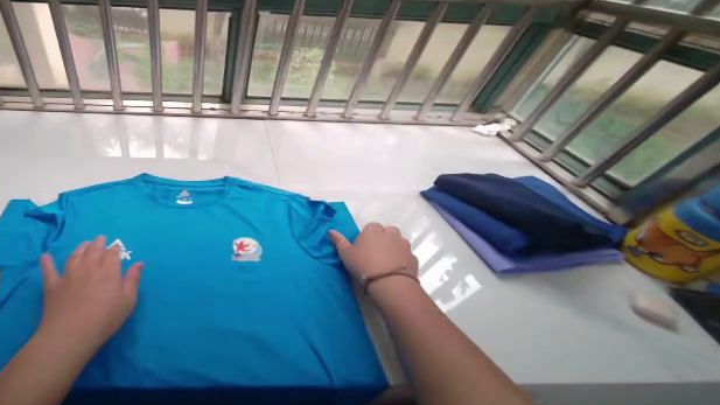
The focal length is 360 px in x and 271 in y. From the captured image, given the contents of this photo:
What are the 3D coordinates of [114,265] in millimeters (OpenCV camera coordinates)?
(-306, 119, 443)

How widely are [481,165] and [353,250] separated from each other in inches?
23.96

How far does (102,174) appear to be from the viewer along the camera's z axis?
35.14 inches

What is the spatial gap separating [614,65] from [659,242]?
0.436 m

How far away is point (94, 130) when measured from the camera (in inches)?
30.62

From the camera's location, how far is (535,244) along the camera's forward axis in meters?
0.792

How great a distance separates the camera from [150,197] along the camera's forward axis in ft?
2.014

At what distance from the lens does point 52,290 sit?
404 millimetres

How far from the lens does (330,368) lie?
1.751 feet

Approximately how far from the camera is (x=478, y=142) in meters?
1.113

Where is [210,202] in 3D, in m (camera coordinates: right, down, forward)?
(-0.265, 0.013, 0.655)

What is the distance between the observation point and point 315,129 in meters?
1.012

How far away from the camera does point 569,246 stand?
0.818 meters

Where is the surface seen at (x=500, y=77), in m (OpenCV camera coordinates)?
(0.374, -0.447, 1.091)
